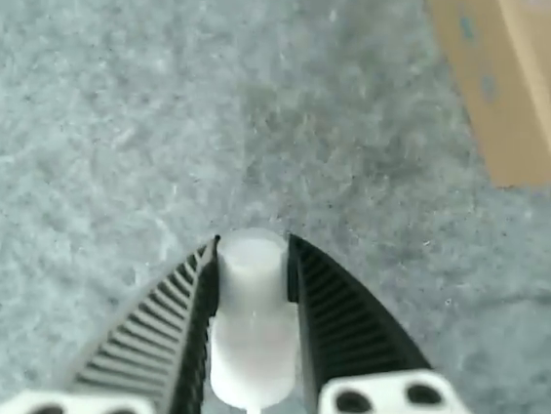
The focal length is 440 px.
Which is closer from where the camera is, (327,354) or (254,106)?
(327,354)

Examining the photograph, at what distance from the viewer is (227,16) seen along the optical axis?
190 mm

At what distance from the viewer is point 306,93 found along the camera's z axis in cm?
18.9

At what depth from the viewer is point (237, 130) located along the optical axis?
0.628 feet

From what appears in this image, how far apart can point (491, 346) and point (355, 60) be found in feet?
0.44

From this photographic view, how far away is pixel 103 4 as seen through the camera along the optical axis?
0.19 metres

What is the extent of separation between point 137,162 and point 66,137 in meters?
0.03

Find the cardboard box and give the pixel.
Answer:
[514,93]

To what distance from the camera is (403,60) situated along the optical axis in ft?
0.61

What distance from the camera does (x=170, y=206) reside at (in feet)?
0.64

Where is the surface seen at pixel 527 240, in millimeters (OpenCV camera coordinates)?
(105, 14, 184)

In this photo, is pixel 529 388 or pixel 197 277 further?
pixel 529 388

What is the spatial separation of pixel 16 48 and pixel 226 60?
3.75 inches

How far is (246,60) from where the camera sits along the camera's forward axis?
0.623 feet

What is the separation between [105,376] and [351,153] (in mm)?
135

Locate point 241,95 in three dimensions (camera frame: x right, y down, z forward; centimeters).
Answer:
(-1.5, -4.9, 19.1)

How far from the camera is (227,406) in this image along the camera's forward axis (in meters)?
0.20
